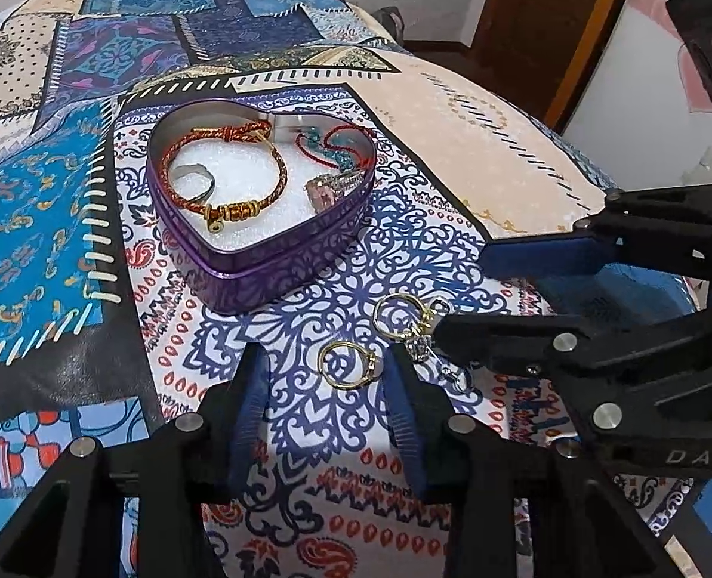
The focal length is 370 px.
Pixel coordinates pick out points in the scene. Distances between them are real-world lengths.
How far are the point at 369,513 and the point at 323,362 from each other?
0.054m

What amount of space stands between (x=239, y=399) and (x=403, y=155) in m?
0.174

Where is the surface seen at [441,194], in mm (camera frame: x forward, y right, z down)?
(196, 48, -52)

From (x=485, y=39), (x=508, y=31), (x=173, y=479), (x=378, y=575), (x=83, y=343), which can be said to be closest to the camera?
(x=173, y=479)

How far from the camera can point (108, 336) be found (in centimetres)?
11.7

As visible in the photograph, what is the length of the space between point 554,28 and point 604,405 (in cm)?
194.9

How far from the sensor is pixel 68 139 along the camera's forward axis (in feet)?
0.631

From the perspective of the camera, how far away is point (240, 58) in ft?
0.833

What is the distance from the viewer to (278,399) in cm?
11.5

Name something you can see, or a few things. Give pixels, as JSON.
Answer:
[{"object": "small gold ring", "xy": [347, 364]}, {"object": "silver ring", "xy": [188, 176]}, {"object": "purple heart-shaped tin", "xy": [261, 229]}, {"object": "braided red-gold bracelet", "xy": [231, 176]}]

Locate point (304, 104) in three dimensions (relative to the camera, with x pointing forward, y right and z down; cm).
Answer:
(22.3, -3.3, -12.3)

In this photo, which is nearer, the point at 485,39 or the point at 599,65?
the point at 599,65

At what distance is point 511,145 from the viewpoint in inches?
9.93

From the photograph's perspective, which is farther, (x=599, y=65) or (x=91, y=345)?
(x=599, y=65)

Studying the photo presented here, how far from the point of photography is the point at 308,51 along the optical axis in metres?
0.292

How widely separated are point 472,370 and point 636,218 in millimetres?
91

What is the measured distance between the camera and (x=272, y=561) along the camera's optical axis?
89 millimetres

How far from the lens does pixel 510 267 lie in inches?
5.80
